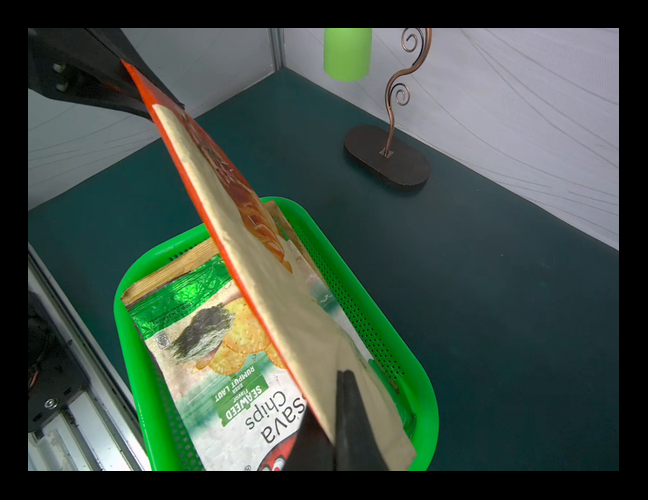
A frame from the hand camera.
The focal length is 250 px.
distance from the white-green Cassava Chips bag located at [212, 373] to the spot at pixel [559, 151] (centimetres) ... 65.6
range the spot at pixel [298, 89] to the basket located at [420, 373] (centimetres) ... 76.1
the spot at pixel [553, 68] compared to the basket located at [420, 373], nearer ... basket located at [420, 373]
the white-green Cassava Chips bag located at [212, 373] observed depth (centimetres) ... 27.0
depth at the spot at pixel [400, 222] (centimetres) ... 50.9
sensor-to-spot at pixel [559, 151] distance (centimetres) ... 44.7
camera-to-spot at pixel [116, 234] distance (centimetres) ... 48.1
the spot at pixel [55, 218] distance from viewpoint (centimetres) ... 49.6
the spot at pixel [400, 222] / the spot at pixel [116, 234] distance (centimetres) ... 55.5
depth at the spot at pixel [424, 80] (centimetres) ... 53.5
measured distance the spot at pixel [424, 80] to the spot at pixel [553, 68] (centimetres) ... 22.4
